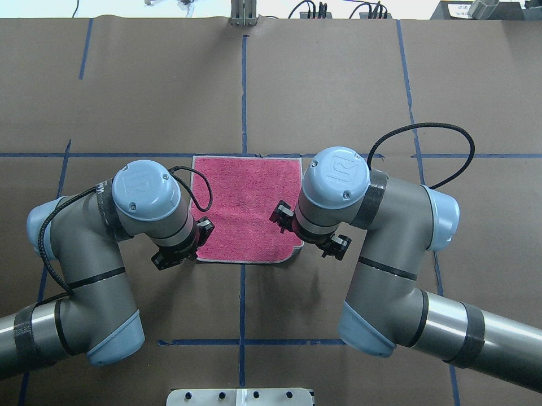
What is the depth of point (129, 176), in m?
0.488
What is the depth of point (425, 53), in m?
1.000
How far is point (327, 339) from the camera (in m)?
0.758
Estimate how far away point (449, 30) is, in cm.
102.9
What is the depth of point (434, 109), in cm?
94.2
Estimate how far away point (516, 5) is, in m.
1.115
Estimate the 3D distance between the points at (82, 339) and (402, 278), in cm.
39.9
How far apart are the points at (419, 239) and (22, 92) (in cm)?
94.3
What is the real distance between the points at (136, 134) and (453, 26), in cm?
86.0
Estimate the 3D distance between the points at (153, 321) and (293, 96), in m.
0.597
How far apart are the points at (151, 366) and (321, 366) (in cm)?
31.8
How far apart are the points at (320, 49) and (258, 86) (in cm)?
19.8
